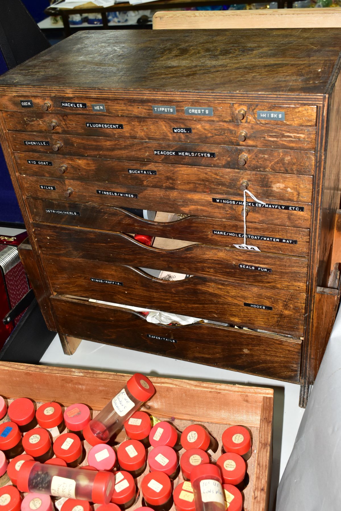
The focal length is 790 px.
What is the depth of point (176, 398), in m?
0.920
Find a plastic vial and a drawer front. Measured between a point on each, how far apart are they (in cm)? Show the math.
Plastic vial: pixel (66, 482), depth ≈ 82.0 cm
Drawer front: pixel (167, 130), depth ≈ 88.0 cm
Difference in the image plane ≈ 39.1 cm
Depth difference = 88.0 - 82.0 = 6.0 cm
Total distance = √(difference in the image plane² + depth difference²) = √(39.1² + 6.0²) = 39.6 cm
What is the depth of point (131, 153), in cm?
91.8
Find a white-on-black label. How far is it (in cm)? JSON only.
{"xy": [258, 204], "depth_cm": 89.6}
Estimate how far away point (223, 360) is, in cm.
107.2
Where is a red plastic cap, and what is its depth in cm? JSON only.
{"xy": [156, 488], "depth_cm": 82.0}
